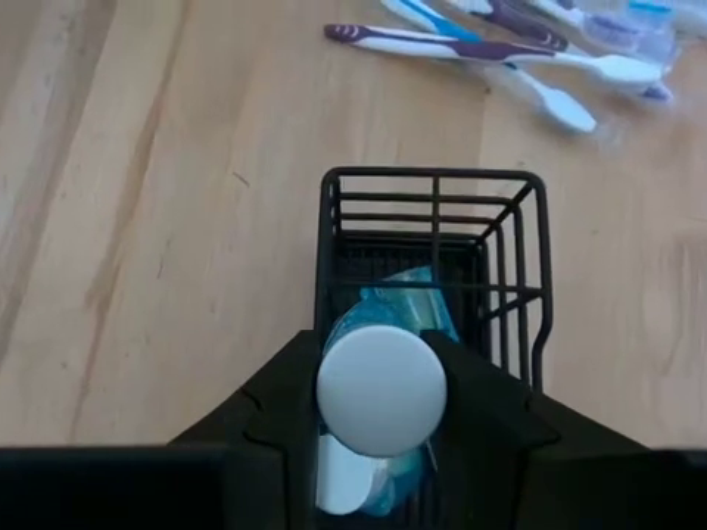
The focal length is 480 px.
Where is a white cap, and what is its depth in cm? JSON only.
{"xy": [380, 380], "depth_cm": 8.1}
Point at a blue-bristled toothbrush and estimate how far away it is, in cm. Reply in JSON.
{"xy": [654, 96], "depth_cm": 27.3}
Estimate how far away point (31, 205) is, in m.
0.273
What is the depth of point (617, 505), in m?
0.043
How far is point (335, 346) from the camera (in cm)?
8.2
